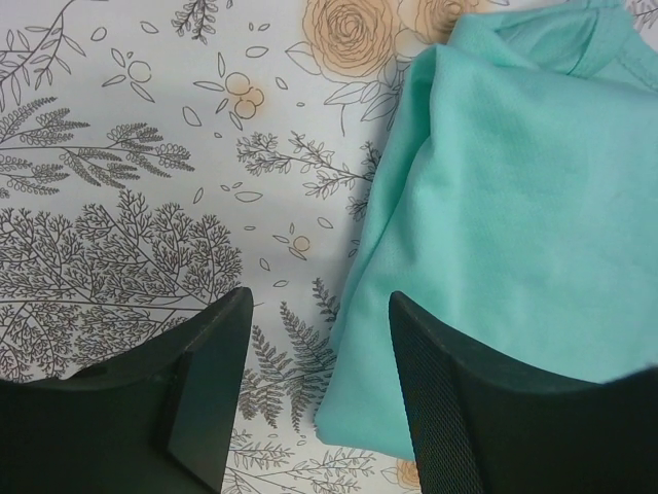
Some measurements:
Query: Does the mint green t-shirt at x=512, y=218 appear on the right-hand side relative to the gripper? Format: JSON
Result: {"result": true}
